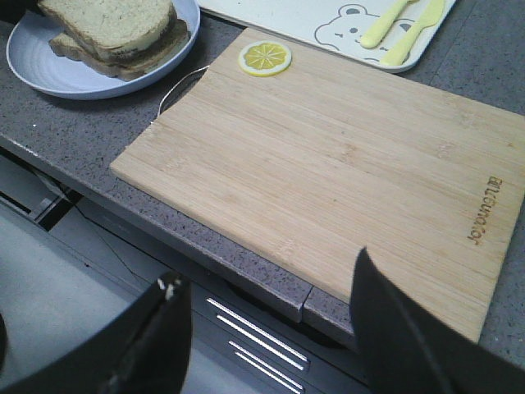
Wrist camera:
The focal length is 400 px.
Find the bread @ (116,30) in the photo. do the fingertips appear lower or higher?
lower
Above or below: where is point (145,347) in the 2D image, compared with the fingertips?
below
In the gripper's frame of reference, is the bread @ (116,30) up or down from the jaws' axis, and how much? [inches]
2.9 up
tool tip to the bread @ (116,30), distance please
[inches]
15.7
